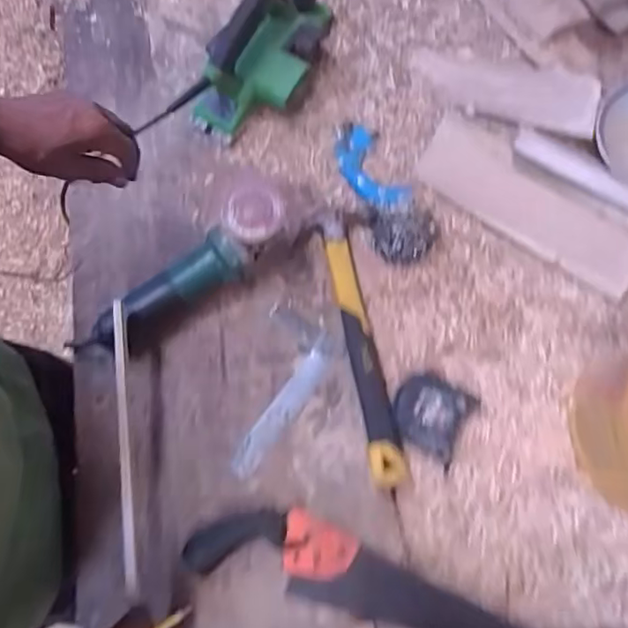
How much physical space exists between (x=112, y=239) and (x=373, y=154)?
383 millimetres

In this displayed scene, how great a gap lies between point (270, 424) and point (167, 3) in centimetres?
67.7

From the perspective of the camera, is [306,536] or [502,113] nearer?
[306,536]

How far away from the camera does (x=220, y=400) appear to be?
686mm

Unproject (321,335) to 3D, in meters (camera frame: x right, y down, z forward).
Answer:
(0.005, 0.021, 0.703)

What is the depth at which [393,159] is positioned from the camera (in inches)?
29.90

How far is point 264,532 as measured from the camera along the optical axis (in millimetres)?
636

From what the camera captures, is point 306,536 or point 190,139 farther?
point 190,139

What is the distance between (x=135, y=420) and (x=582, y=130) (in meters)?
0.66

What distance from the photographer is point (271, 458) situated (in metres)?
0.67

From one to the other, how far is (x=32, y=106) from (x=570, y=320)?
639mm

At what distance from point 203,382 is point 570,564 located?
17.55 inches

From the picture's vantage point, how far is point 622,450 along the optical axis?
23.50 inches

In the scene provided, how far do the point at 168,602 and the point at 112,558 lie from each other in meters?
0.08

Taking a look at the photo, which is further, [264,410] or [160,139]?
[160,139]

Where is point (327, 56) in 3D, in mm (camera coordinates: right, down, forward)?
(20, -388, 779)

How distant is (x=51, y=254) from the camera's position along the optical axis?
1414 mm

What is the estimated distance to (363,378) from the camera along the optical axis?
69.1cm

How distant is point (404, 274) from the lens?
742mm

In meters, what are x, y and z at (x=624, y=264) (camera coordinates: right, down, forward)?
(0.366, -0.068, 0.701)

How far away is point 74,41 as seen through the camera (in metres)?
0.79
